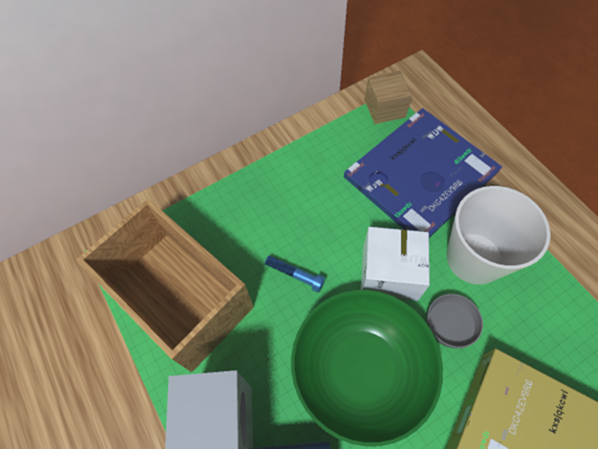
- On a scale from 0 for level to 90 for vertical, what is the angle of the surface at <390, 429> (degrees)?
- 56 deg
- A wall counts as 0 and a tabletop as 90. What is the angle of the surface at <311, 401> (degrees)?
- 31 deg
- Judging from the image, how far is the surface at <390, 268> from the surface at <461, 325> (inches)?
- 3.9 inches
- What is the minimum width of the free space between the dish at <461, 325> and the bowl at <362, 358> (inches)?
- 0.6 inches
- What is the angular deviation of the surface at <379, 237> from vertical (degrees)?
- 90 deg
